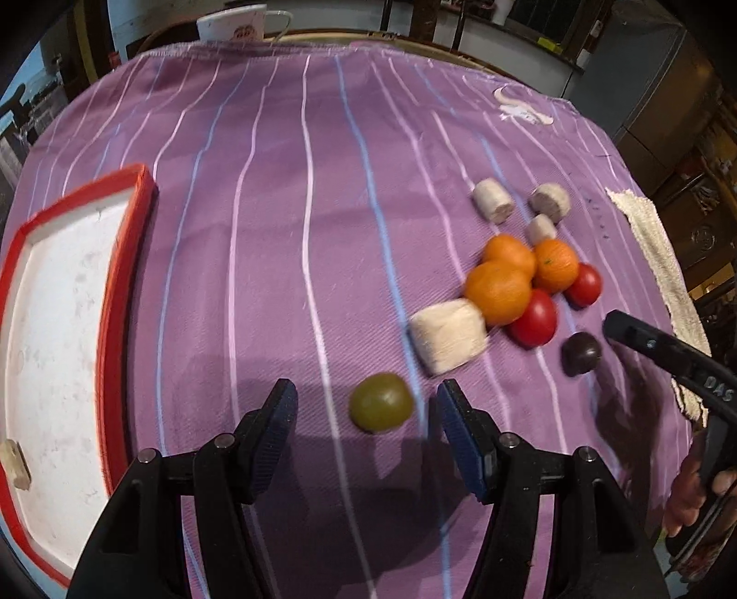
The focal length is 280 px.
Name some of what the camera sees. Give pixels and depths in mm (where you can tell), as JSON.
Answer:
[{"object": "green round fruit", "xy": [380, 402], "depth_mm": 109}, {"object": "red-rimmed white tray", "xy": [125, 258]}, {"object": "dark plum", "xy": [581, 353], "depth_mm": 136}]

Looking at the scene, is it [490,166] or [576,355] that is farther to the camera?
[490,166]

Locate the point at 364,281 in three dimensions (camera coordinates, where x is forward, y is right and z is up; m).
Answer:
(0.151, -0.002, 0.015)

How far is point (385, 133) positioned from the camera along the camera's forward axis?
0.667ft

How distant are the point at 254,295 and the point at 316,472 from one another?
0.303ft

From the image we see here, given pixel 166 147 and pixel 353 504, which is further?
pixel 166 147

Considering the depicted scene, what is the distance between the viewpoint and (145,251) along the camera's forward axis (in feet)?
0.455

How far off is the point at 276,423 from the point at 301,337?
0.170 ft

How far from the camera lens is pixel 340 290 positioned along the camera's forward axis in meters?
0.147

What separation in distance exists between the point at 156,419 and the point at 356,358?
0.110 meters

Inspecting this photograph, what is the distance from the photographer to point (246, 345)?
129 millimetres

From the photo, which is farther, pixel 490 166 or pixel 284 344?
pixel 490 166

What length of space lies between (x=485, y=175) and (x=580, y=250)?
4.16 inches

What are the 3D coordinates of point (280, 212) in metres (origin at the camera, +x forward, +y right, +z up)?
(0.159, -0.052, 0.059)

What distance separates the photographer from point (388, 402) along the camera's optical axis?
10.9cm

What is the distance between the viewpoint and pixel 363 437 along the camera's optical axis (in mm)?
120

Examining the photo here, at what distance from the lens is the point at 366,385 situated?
0.114m

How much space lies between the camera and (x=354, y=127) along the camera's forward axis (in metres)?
0.205
